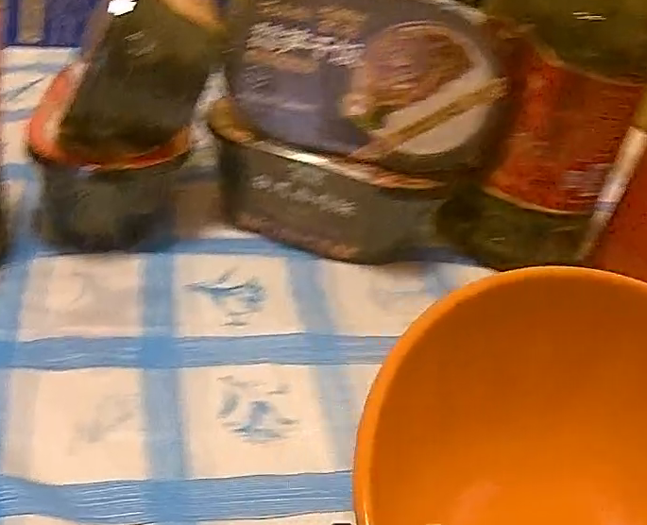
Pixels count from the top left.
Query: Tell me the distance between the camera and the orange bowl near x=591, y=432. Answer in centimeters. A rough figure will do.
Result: 21
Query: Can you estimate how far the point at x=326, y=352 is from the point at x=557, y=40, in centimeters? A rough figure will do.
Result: 29
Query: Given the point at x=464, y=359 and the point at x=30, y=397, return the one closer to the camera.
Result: point at x=464, y=359
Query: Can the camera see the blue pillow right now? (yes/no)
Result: no
